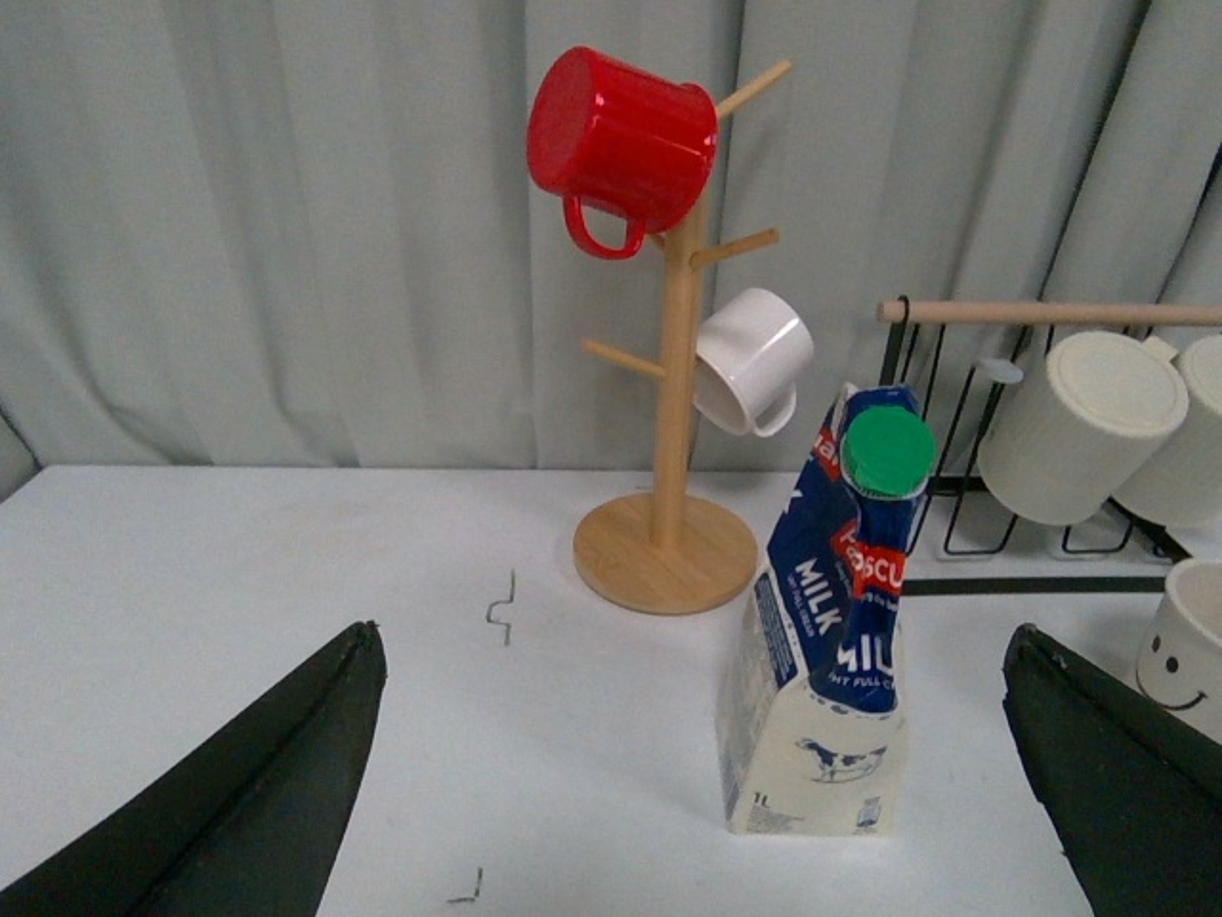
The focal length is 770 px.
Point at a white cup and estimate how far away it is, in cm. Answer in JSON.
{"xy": [753, 344], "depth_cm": 45.6}
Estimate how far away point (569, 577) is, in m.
0.51
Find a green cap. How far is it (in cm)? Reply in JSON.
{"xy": [888, 449], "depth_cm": 25.8}
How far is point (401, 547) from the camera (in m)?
0.54
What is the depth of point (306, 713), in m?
0.08
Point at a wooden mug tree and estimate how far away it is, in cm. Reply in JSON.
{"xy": [663, 553], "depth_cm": 51.4}
